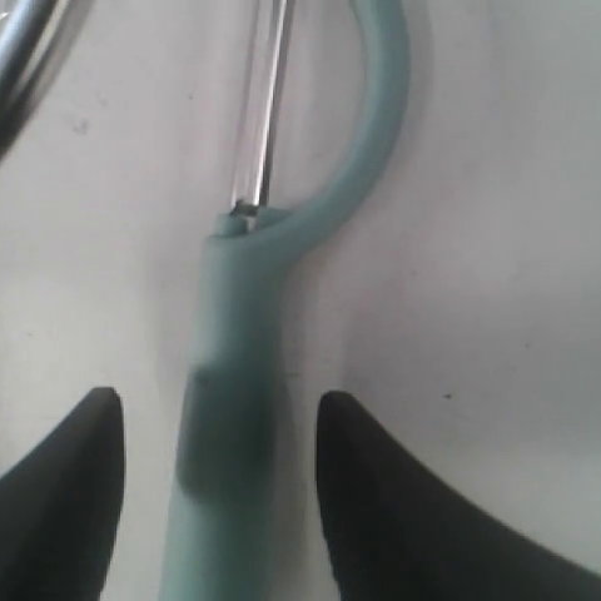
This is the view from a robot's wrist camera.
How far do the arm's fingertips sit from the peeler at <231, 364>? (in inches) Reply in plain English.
roughly 0.6 inches
